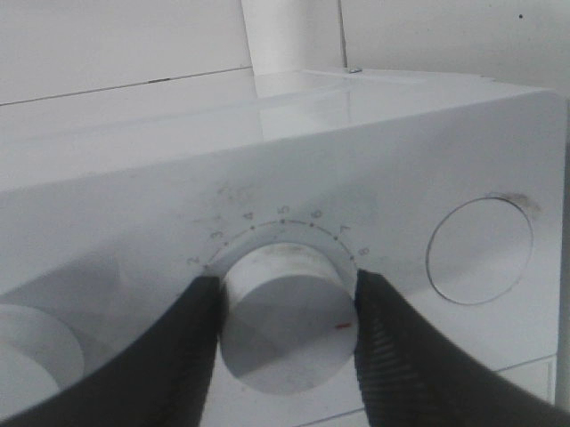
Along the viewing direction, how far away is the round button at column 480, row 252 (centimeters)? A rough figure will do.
14
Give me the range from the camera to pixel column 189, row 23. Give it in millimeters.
826
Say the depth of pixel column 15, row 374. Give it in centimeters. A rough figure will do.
10
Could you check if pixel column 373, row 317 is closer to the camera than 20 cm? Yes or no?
yes
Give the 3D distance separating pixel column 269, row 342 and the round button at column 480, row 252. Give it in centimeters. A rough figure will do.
7
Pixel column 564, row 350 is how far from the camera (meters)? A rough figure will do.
0.17
